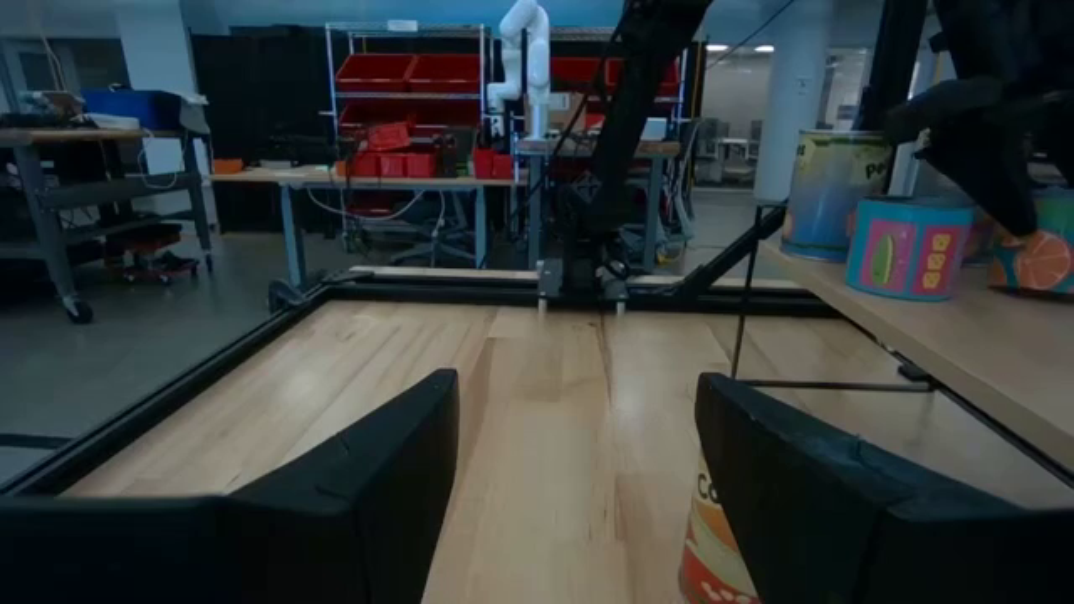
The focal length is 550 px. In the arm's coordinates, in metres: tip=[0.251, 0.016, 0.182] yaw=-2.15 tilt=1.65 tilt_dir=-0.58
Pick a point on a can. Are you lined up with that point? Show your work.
Can: pixel (844, 158)
Going straight down, the gripper lands: below the picture
Offset right in the picture ≈ 0.218 m
Offset up in the picture ≈ 0.325 m
Picture right, in the arm's axes = (cos(yaw), sin(yaw)) = (cos(-2.15), sin(-2.15)) = (-0.547, -0.837)
Picture up, in the arm's axes = (-sin(yaw), cos(yaw)) = (0.837, -0.547)
Move = offset right × picture right + offset up × picture up = 0.218 × (-0.547, -0.837) + 0.325 × (0.837, -0.547) = (0.153, -0.360) m
New position = tip + move = (0.251, 0.016) + (0.153, -0.360) = (0.404, -0.344) m
Length of the move = √(0.153² + (-0.360)²) = 0.391 m
Lined up (within 0.02 m)? 0.391 ≥ 0.02, so no
